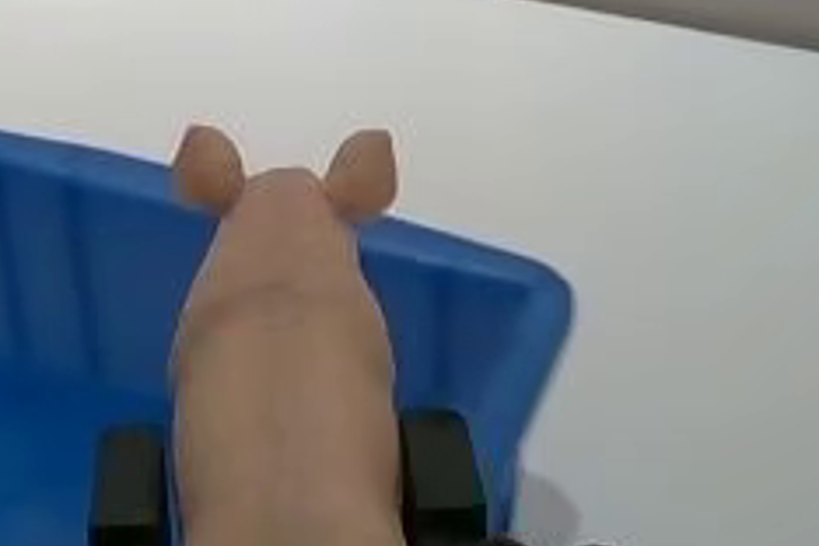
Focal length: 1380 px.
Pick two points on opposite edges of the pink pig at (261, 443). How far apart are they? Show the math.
Actual size ≈ 2.5 cm
Opposite edges: (175, 442), (396, 447)
Size in pixels = √((396 - 175)² + (447 - 442)²) = 221 px
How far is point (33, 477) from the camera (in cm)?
34.9
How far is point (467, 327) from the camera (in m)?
0.312
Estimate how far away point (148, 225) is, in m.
0.338
